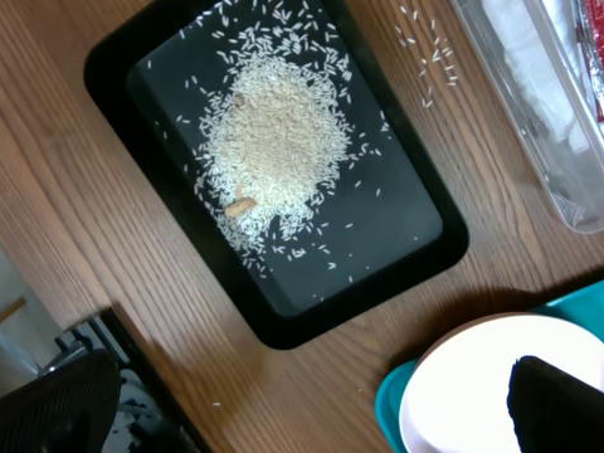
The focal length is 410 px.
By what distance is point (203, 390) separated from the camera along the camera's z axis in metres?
0.397

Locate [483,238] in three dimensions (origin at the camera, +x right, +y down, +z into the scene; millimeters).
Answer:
(152, 10, 336)

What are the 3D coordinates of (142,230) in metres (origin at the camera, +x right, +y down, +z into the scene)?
(-0.139, 0.004, 0.363)

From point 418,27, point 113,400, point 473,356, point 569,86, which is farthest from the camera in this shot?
point 473,356

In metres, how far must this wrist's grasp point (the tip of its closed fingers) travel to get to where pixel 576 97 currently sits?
0.220

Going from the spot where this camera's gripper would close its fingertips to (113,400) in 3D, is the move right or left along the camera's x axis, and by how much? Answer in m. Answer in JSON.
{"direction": "left", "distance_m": 0.046}

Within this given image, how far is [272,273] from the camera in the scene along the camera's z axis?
1.180 ft

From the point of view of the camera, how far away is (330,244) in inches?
13.71

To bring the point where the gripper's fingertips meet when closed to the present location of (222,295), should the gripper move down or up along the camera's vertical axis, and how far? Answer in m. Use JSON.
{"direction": "down", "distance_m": 0.028}

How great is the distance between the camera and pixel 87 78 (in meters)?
0.333

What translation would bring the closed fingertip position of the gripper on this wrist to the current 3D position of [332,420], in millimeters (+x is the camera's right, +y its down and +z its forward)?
(28, 154, 296)

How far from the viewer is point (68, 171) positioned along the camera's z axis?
1.168 feet

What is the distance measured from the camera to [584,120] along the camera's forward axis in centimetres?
22.0

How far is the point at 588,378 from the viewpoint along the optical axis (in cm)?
34.7

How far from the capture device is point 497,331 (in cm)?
34.3

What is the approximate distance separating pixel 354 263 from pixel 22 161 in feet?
0.982

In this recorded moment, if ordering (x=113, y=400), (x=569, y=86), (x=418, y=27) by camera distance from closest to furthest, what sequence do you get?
(x=113, y=400) → (x=569, y=86) → (x=418, y=27)

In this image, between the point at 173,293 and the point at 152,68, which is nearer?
the point at 152,68

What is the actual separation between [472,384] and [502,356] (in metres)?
0.037

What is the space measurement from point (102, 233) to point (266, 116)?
0.180m

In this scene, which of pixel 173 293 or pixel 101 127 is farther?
pixel 173 293

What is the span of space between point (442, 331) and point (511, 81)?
214 millimetres

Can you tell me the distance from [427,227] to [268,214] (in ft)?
0.436

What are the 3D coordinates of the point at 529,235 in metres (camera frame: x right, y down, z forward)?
(0.189, 0.008, 0.332)

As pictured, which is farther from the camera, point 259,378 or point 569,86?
point 259,378

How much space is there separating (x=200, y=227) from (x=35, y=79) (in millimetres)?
179

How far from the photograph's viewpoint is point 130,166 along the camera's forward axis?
35.0 centimetres
